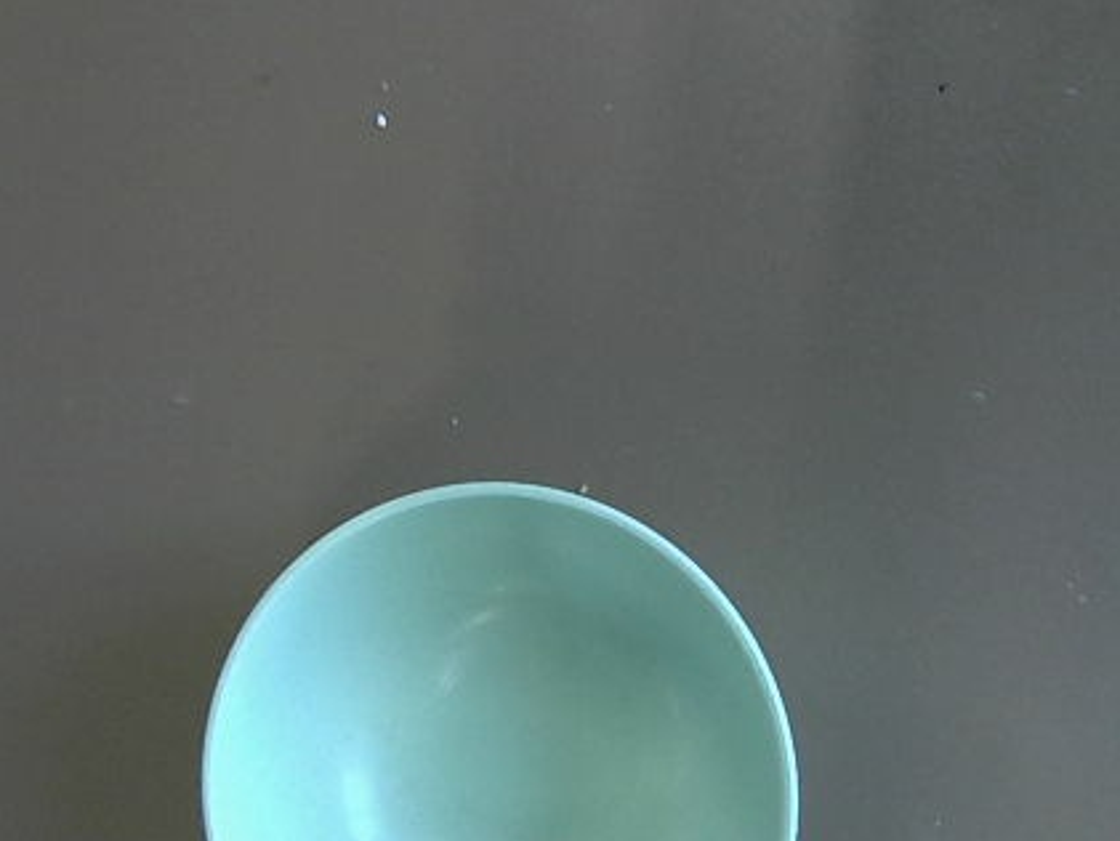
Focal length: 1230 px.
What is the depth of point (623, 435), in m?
0.325
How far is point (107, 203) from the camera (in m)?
0.354
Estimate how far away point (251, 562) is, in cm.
34.2
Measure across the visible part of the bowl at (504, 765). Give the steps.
Physical size: about 13.4 cm
Edges: (205, 818), (793, 765)
Apparent size = sqrt((793 - 205)^2 + (818 - 765)^2) = 590 px
